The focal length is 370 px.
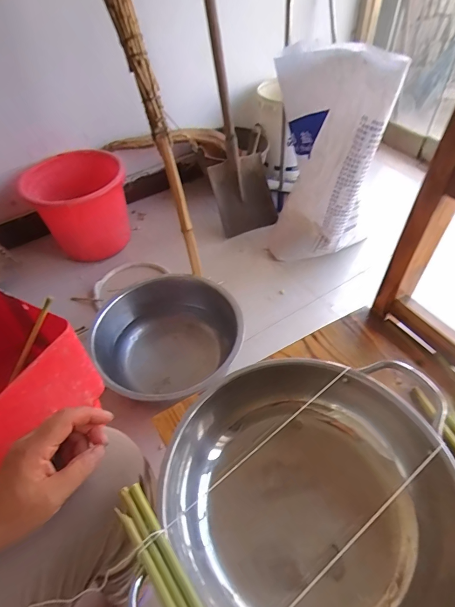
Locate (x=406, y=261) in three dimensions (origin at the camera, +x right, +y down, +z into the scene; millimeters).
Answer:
(233, -55, 476)

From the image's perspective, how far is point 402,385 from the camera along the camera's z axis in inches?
18.63

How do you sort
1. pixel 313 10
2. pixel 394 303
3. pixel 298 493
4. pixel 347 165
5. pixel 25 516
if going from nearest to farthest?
pixel 25 516 → pixel 298 493 → pixel 394 303 → pixel 347 165 → pixel 313 10

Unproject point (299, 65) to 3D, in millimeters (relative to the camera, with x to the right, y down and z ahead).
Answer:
(194, -645, 992)

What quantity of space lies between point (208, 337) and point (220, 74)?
834 mm

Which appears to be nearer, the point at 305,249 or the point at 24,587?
the point at 24,587

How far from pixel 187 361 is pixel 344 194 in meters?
0.657

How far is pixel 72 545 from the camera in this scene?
34.8cm

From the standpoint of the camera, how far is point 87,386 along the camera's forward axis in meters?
0.587

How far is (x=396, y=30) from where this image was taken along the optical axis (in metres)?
1.814

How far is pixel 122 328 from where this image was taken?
1.027 meters

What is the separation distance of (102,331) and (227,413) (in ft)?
2.252

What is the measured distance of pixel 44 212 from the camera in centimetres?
109.7

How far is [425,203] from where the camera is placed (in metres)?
0.419

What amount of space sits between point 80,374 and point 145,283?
482 millimetres

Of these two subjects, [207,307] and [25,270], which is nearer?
[207,307]

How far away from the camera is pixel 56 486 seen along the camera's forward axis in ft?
1.039

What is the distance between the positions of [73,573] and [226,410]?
0.212 m

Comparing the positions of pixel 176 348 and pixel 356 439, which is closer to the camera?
pixel 356 439

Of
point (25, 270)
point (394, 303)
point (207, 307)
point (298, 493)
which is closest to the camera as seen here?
point (298, 493)

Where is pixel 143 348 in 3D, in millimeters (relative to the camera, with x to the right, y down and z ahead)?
(-245, 131, 1063)

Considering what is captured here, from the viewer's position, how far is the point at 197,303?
1.078 meters

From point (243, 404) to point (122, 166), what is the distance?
40.66 inches
